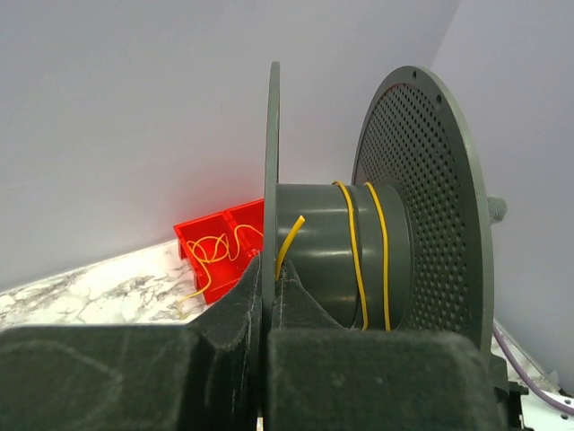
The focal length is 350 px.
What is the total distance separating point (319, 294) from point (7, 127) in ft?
1.81

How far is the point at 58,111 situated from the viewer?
0.51 metres

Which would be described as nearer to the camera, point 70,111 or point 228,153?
point 70,111

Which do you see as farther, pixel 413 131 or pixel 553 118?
pixel 553 118

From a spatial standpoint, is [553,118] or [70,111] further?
[553,118]

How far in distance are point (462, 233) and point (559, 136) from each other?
74.2 cm

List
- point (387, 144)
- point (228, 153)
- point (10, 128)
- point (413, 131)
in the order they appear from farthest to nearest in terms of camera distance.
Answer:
1. point (228, 153)
2. point (10, 128)
3. point (387, 144)
4. point (413, 131)

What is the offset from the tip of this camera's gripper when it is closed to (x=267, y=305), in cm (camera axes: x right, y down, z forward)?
(0.1, 0.4, -5.5)

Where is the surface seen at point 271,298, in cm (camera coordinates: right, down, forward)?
(-0.5, 2.2, 9.8)

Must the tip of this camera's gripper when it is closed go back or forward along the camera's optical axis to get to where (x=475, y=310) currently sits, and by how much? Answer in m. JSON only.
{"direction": "back", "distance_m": 0.037}

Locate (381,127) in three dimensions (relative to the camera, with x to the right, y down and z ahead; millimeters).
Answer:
(50, -50, 191)

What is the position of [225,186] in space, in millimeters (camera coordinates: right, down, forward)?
(-145, -76, 798)

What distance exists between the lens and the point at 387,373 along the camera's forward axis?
0.103 ft

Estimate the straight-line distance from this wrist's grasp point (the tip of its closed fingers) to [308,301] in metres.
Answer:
0.06

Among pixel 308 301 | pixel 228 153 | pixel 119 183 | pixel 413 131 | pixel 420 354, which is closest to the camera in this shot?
pixel 420 354

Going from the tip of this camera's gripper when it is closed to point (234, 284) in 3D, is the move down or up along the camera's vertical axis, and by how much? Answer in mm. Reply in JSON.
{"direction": "down", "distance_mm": 116}

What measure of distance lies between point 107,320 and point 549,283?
0.93 m

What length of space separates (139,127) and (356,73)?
1.509 ft

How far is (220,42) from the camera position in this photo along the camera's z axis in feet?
1.83

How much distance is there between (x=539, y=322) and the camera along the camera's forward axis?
2.628ft

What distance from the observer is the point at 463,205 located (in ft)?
0.39

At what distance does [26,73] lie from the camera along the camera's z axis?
0.46m

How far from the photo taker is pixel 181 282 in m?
0.76

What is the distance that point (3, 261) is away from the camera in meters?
0.64

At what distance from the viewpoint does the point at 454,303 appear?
4.84 inches

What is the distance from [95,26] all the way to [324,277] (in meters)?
0.49

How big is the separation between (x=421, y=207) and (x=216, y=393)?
0.12 m
